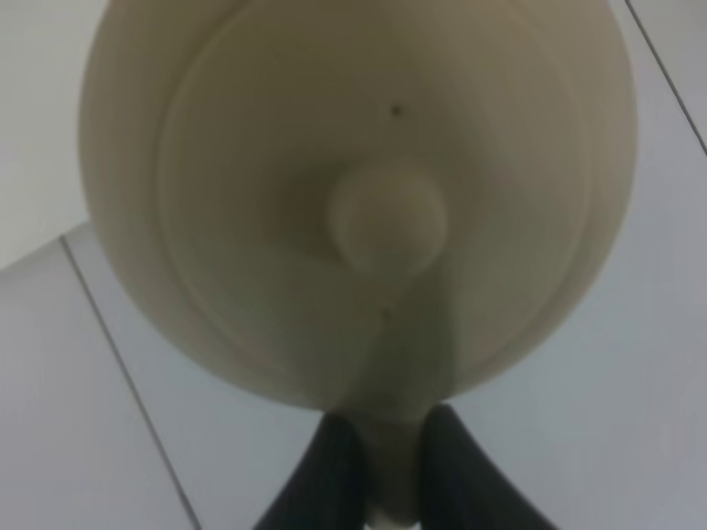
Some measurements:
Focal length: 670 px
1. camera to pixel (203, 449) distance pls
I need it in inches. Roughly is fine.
17 inches
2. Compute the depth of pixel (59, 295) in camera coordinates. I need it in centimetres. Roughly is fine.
45 centimetres
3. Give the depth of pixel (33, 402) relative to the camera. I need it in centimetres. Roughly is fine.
45 centimetres
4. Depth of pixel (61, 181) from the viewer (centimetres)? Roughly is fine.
36 centimetres
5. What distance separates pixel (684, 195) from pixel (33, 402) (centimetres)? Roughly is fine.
44 centimetres
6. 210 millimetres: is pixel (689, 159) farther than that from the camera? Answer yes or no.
yes
